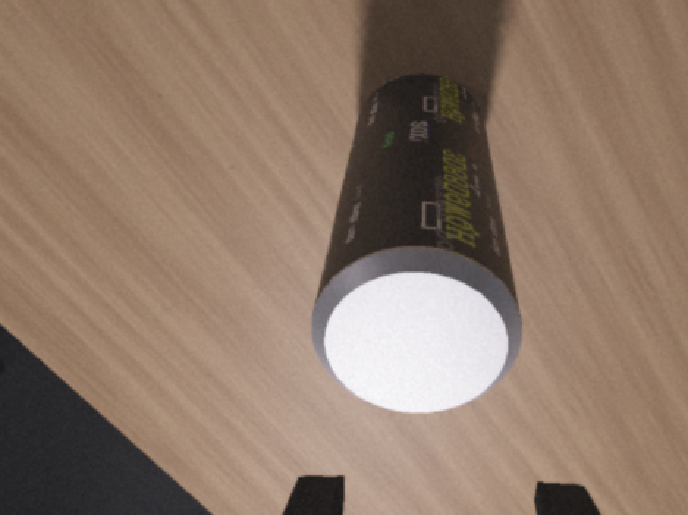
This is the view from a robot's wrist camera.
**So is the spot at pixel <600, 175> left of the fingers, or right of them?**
right

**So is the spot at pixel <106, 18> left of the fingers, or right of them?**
left

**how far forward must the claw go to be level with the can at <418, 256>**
5.1 centimetres

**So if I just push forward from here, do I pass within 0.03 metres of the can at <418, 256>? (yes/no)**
yes

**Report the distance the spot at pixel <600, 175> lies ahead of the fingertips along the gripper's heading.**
18.1 centimetres

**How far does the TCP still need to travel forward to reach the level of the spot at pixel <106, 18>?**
18.5 centimetres

